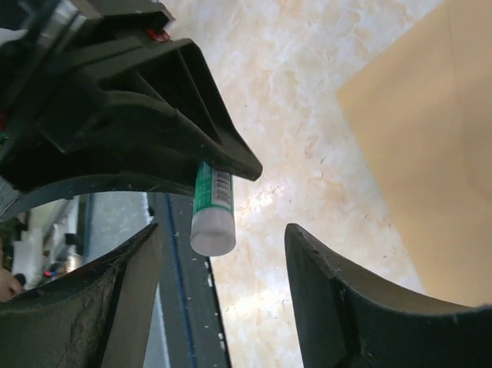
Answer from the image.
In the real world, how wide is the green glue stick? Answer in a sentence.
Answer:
I'd estimate 18 millimeters.
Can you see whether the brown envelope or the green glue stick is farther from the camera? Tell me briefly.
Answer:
The brown envelope, by depth.
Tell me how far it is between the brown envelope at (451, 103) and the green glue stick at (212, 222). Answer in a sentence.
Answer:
It's about 163 millimeters.
